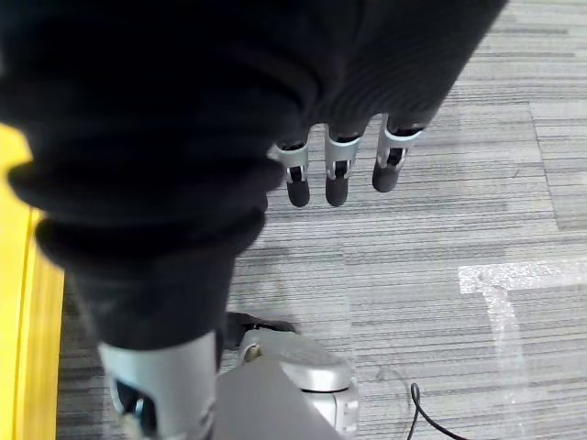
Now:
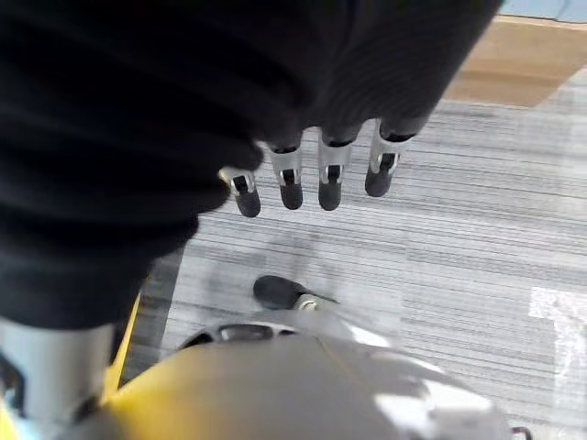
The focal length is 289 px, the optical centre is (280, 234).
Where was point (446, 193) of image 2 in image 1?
[367, 195]
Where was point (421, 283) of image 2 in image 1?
[363, 285]
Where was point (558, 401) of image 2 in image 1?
[502, 365]
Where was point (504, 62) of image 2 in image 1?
hidden
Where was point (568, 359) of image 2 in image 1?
[502, 325]
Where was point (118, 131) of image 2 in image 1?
on the gripper
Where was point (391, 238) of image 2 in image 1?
[327, 248]
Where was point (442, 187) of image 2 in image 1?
[363, 190]
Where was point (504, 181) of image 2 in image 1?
[415, 175]
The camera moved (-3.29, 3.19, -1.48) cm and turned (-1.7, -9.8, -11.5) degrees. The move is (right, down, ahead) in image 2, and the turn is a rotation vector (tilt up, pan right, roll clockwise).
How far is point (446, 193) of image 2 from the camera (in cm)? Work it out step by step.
Same point in image 1: (367, 195)
Lens distortion: small
With the camera's turn undone = (367, 195) rotated by (1.7, 9.8, 11.5) degrees = (432, 208)
Parallax in y = 208 − 193 = 15 px
Pixels from centre = 208 − 234 = -26 px
Depth = (focal length × move down − pixels from centre × move ahead) ÷ parallax = (289 × 3.19 − (-26) × (-1.48)) ÷ 15 = (921.91 − 38.48) ÷ 15 = 883.43 ÷ 15 = 58.9 cm
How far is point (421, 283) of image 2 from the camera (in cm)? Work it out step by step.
Same point in image 1: (363, 285)
Lens distortion: small
With the camera's turn undone = (363, 285) rotated by (1.7, 9.8, 11.5) degrees = (407, 301)
Parallax in y = 301 − 283 = 18 px
Pixels from centre = 301 − 234 = 67 px
Depth = (focal length × move down − pixels from centre × move ahead) ÷ parallax = (289 × 3.19 − 67 × (-1.48)) ÷ 18 = (921.91 − (-99.16)) ÷ 18 = 1021.07 ÷ 18 = 56.7 cm
